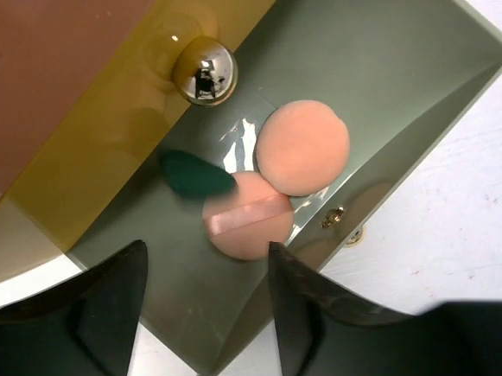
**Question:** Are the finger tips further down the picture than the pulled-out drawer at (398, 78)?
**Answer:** yes

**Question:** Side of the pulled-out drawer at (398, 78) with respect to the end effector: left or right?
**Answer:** right

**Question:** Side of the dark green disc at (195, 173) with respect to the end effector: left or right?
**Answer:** left

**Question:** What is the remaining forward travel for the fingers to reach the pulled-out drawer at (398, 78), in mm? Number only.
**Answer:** 100

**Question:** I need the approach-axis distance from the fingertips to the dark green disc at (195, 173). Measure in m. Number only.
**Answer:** 0.08

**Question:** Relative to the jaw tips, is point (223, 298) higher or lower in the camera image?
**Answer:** lower

